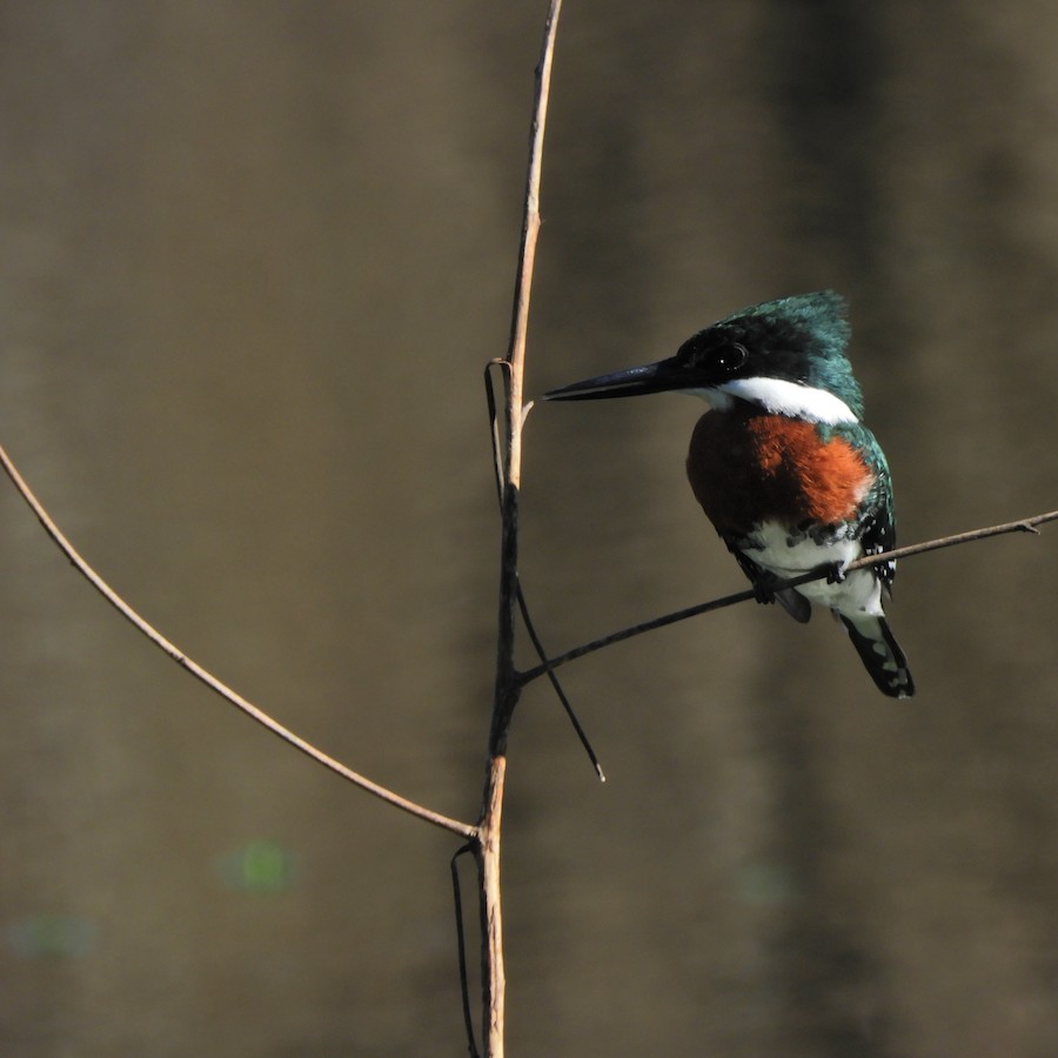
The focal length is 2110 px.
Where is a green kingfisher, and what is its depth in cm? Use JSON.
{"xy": [785, 463], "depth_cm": 68.4}
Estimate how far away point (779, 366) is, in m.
0.665
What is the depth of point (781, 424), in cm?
67.9
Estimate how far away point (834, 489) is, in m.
0.692
